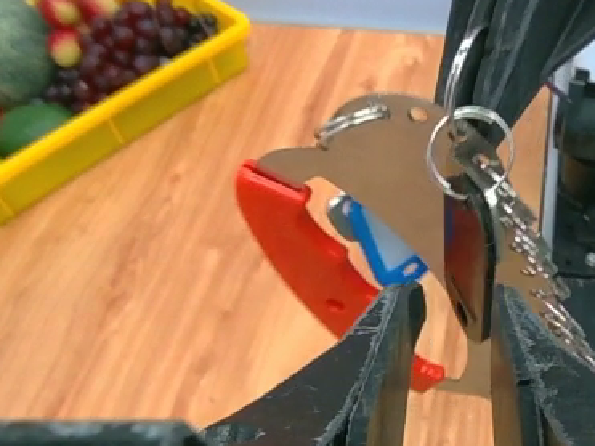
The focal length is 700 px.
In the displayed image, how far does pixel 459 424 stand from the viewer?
0.517m

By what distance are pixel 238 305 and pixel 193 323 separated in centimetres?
3.9

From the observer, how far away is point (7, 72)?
2.544 ft

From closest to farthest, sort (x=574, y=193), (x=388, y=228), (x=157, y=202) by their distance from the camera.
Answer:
(x=388, y=228)
(x=574, y=193)
(x=157, y=202)

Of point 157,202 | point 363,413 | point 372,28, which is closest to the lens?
point 363,413

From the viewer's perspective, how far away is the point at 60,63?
0.784m

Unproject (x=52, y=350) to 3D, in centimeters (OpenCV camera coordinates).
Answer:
(-20.0, 10.7, 64.1)

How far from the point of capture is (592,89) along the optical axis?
0.507 metres

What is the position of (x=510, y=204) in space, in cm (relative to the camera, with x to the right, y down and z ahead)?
(4.8, -0.4, 15.2)

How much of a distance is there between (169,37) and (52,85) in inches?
5.11

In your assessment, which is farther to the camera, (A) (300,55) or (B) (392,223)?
(A) (300,55)

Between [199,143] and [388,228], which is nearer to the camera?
[388,228]

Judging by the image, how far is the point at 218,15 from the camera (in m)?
0.821

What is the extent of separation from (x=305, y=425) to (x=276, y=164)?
0.112 m

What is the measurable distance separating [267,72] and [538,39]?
0.705m

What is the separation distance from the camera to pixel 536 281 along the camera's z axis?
0.542 feet

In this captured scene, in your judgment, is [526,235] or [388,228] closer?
[526,235]

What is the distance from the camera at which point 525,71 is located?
0.141 metres

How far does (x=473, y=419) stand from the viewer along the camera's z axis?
516mm

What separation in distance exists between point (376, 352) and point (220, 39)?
0.717 metres

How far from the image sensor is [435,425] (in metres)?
0.521

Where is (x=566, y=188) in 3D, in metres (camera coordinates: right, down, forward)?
(0.245, -0.032, 0.602)

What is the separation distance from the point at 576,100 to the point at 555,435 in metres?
0.499
